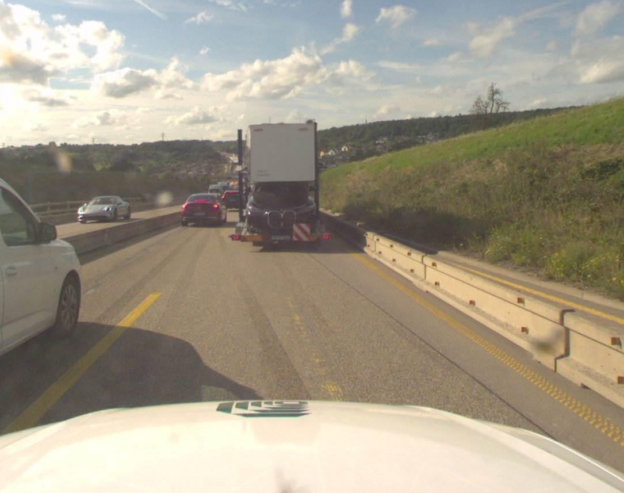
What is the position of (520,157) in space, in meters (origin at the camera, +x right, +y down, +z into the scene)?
(9.96, -4.37, 28.12)

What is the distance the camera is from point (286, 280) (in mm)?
9743

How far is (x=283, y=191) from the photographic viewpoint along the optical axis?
14.9 m

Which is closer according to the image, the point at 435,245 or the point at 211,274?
the point at 211,274

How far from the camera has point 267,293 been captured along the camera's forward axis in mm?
8419

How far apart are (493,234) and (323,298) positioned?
587cm

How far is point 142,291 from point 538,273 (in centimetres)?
636

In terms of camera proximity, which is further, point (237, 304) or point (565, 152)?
point (565, 152)

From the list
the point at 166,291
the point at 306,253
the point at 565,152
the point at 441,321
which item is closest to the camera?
the point at 441,321

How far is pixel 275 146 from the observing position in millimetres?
14430

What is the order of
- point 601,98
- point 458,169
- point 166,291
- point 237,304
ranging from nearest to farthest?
point 237,304 → point 166,291 → point 601,98 → point 458,169

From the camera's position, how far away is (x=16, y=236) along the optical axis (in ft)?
14.7

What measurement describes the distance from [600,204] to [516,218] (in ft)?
7.86

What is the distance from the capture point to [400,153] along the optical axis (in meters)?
69.5

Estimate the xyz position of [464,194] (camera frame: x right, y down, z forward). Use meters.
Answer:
(5.44, -1.93, 20.96)

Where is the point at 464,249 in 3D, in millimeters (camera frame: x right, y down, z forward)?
(3330, 27, 13002)

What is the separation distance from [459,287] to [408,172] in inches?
1778

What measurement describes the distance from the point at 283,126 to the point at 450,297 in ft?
27.0

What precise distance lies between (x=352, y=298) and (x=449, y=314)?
1.56 meters

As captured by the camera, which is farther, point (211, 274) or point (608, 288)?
point (211, 274)

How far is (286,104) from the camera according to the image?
14288 millimetres

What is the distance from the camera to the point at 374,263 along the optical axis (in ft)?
38.6

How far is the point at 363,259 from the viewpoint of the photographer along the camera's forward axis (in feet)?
40.6
